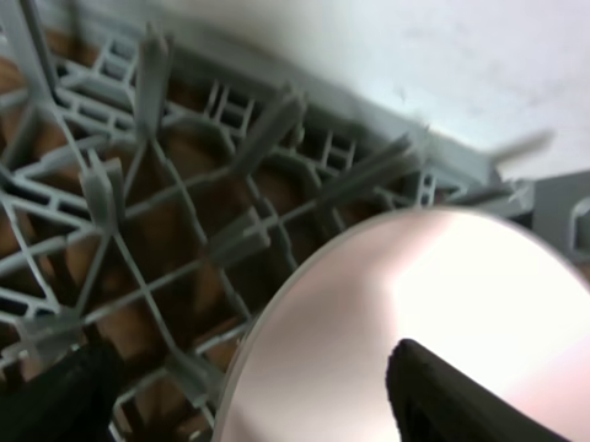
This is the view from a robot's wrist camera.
How much does the wrist need to advance for the fingertips to be even with the white bowl @ (440, 283)? 0.034 metres
To get my fingers lined up with the white bowl @ (440, 283), which way and how far do I move sideways? 0.062 metres right
